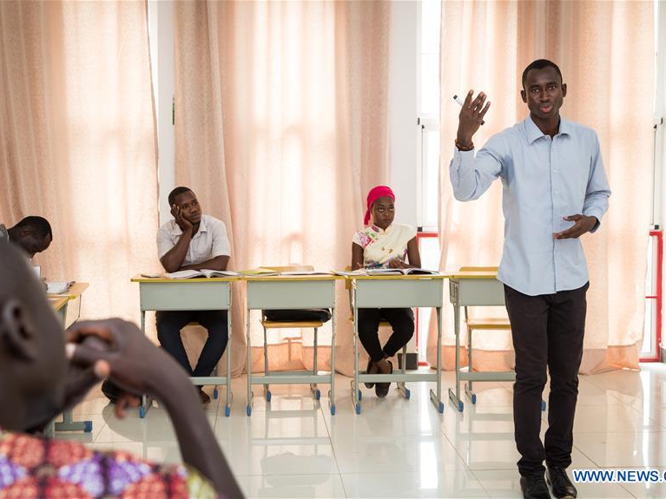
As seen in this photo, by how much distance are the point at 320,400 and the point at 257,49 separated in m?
2.45

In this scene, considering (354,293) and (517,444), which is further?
(354,293)

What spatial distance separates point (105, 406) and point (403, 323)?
6.15 ft

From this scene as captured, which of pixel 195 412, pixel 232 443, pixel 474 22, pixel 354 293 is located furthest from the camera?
pixel 474 22

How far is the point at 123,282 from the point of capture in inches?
198

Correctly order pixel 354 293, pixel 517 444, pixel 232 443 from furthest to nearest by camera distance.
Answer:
1. pixel 354 293
2. pixel 232 443
3. pixel 517 444

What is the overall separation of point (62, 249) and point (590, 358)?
149 inches

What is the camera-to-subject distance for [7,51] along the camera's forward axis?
4.82 meters

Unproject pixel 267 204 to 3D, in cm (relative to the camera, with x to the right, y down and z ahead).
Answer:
(-47, -32, 513)

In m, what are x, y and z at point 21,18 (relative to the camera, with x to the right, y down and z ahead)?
(-2.08, -1.54, 4.83)

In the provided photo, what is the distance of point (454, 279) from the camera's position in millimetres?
4390

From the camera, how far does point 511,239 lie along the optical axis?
111 inches

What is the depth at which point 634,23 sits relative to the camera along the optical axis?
5.26 metres

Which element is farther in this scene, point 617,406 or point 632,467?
point 617,406

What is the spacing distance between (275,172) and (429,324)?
5.07 ft

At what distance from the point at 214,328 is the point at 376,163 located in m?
1.68

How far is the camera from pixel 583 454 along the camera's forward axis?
337cm

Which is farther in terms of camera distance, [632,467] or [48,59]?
[48,59]

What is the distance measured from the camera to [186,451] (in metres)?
0.69

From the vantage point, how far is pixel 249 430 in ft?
12.6

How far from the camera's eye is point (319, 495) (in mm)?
2888

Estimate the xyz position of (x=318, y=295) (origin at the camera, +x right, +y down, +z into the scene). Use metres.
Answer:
(-0.09, 0.27, 4.21)

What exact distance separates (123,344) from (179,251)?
3.86 m
